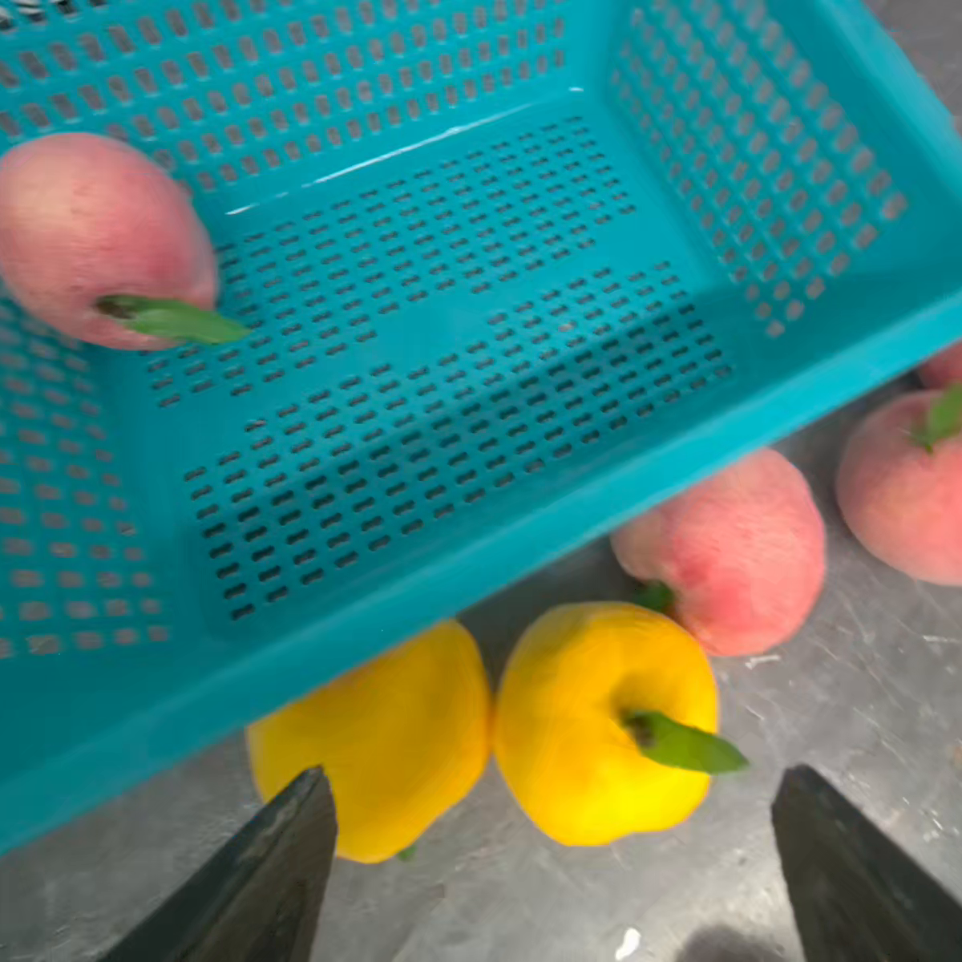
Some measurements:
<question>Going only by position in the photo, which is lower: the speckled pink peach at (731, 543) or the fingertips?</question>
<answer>the fingertips</answer>
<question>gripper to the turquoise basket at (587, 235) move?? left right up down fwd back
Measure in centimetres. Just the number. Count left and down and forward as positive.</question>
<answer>[-1.8, -7.1, 24.7]</answer>
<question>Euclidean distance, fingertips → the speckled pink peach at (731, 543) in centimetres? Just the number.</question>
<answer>10.4</answer>
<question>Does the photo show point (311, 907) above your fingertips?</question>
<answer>no</answer>
